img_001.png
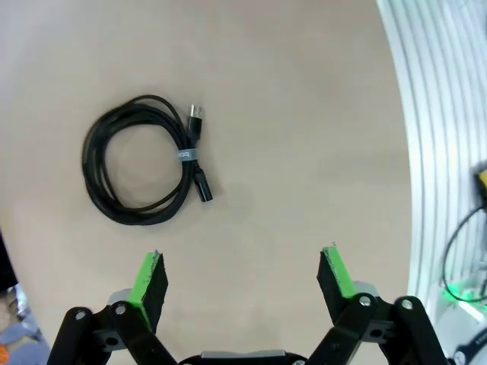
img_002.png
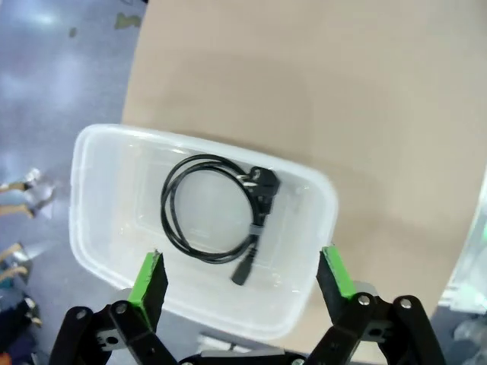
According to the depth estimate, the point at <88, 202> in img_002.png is 35.7 centimetres from the camera.
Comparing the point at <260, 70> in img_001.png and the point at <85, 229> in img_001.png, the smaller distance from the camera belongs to the point at <260, 70> in img_001.png.
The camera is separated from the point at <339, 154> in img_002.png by 36.0 centimetres.
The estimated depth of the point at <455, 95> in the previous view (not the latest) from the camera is 37.4 centimetres.
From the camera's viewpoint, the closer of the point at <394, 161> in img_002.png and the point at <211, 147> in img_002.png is the point at <211, 147> in img_002.png.
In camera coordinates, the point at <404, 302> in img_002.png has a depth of 8.8 centimetres.
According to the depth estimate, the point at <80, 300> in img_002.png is 173.7 centimetres from the camera.
